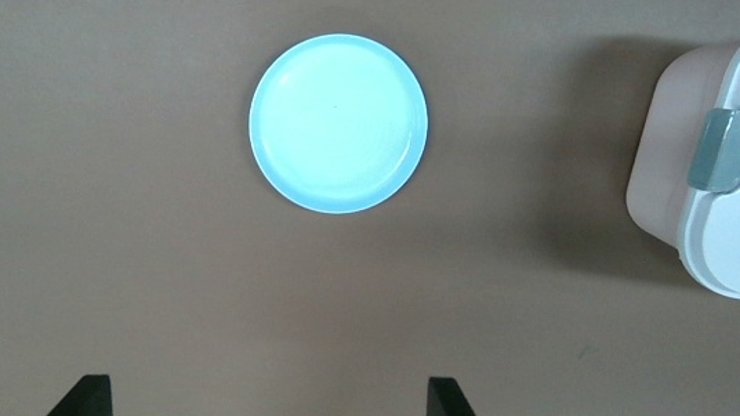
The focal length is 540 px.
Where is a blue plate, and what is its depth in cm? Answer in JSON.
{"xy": [340, 108], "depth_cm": 56.7}
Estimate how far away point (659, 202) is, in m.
0.504
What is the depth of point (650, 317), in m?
0.613
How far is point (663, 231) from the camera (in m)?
0.506
